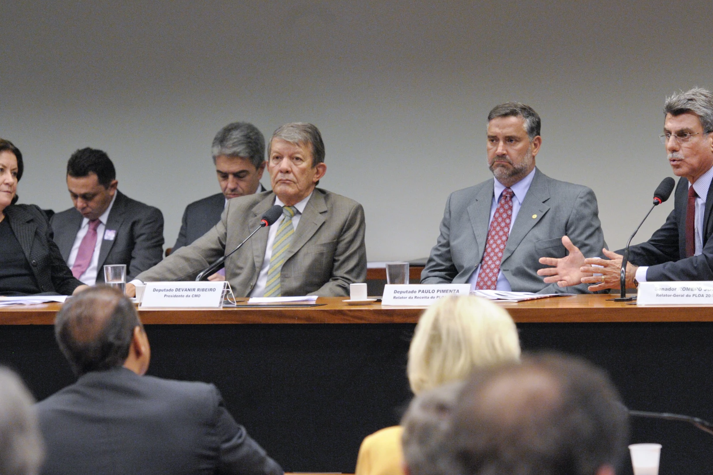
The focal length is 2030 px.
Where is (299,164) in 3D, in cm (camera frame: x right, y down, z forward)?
(-22, -29, 791)

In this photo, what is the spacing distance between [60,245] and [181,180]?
1.37 metres

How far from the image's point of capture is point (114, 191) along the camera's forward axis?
397 inches

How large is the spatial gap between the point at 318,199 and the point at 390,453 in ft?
15.5

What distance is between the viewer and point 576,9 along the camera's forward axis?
1042 cm

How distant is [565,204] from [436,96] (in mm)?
3179

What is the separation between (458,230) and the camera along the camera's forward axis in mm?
8015

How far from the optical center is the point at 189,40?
37.2 feet

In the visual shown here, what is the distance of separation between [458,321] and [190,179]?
7989mm

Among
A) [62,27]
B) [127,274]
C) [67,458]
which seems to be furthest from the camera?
[62,27]

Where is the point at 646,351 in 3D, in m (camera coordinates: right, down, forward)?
(0.83, 0.33, 5.77)

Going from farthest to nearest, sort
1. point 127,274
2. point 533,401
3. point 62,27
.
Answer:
point 62,27 → point 127,274 → point 533,401

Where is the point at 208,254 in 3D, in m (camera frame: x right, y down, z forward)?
(-0.60, 0.07, 8.14)

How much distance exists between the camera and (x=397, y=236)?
10937 millimetres

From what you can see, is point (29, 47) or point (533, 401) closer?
point (533, 401)

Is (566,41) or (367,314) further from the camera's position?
(566,41)

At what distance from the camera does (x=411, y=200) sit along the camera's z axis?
10.9 metres

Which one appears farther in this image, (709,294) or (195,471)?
(709,294)

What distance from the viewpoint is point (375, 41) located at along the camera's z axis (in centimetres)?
1087

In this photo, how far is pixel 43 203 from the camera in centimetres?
1177

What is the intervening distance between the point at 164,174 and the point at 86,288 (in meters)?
7.08

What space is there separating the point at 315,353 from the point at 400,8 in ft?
15.7

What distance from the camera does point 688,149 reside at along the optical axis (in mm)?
7104
